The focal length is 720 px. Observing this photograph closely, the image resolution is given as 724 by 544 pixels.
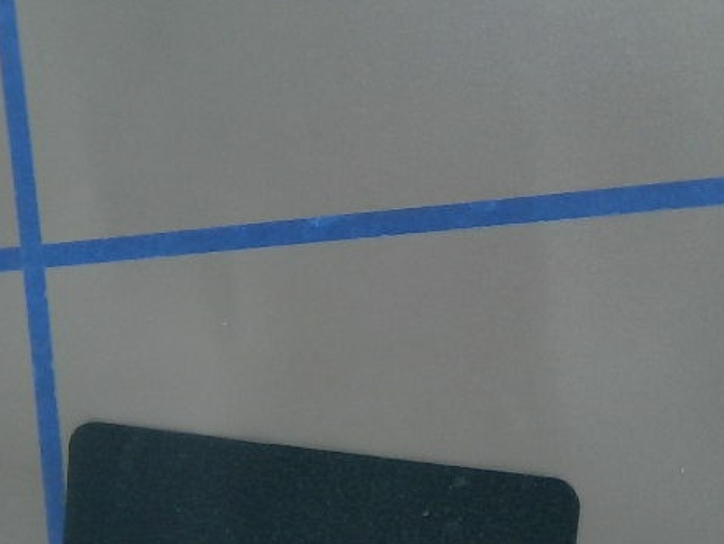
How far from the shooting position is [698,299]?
0.849 feet

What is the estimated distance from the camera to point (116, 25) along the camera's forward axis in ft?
0.987

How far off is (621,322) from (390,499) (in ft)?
0.369

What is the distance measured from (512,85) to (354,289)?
9.9 centimetres

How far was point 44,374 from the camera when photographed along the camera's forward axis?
1.022 ft

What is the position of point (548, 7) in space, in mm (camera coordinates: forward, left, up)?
(267, -69, 99)

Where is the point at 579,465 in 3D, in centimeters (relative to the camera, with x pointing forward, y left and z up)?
(26.8, -8.2, -7.3)

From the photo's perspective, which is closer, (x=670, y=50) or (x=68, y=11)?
(x=670, y=50)

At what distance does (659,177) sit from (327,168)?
12.5cm

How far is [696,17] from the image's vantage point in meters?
0.257

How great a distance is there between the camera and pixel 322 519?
0.287 m

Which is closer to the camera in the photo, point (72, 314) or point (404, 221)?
point (404, 221)

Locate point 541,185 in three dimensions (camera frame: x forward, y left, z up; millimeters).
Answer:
(269, -68, 33)

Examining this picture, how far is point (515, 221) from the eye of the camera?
10.68 inches

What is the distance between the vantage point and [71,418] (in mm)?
310

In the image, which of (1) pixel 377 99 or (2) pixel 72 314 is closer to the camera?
(1) pixel 377 99

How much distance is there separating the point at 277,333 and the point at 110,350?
0.239ft

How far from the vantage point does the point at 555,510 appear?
269 millimetres

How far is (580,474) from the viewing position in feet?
0.880

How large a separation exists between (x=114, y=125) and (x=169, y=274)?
0.065 m

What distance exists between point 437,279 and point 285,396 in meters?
0.077
